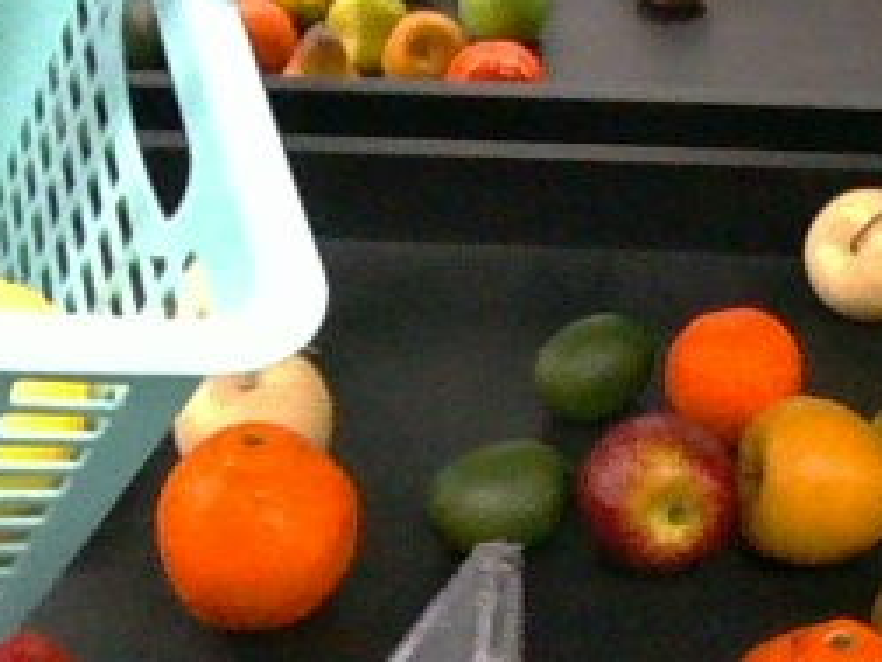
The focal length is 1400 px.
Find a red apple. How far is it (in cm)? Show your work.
Location: (656, 481)
Edge pixels: (579, 493), (736, 493)
Size in pixels = 736 - 579 = 157 px
Physical size ~ 7.8 cm
Depth = focal length * physical size / size in pixels = 1400 * 7.8 / 157 = 69.6 cm
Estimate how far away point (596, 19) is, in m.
1.327
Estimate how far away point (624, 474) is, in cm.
68.3
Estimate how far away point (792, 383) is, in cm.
76.7
